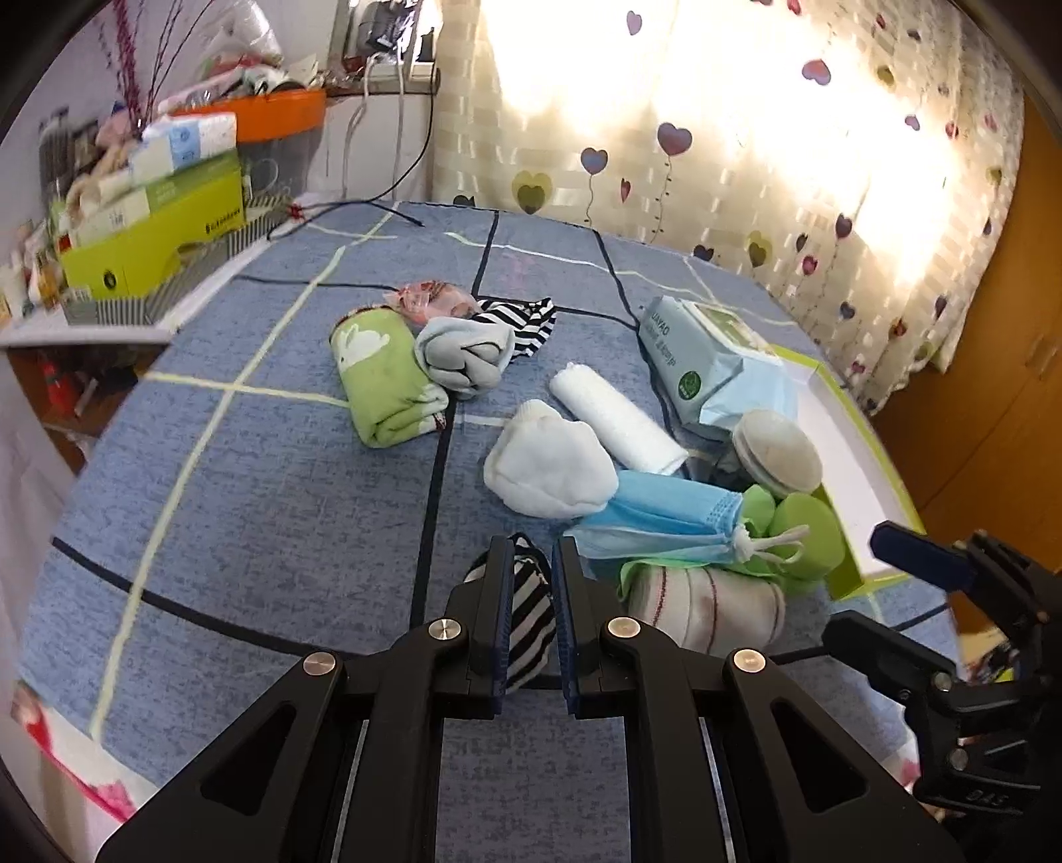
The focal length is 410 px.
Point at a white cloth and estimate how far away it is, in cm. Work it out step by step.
Position in the image: (547, 465)
Endpoints: (527, 514), (582, 422)
Apparent span = √((582 - 527)² + (514 - 422)²) = 107 px
Real span ≈ 5.3 cm
Distance from the camera = focal length · real span / apparent span = 410 · 5.3 / 107 = 20.3 cm
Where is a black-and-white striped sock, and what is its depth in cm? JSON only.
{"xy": [532, 318], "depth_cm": 29.8}
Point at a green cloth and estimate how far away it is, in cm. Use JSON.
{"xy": [396, 403], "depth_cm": 22.3}
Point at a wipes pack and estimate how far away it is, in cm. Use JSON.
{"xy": [717, 370], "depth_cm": 27.7}
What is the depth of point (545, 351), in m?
0.337
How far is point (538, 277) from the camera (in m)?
0.428
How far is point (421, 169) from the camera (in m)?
0.543
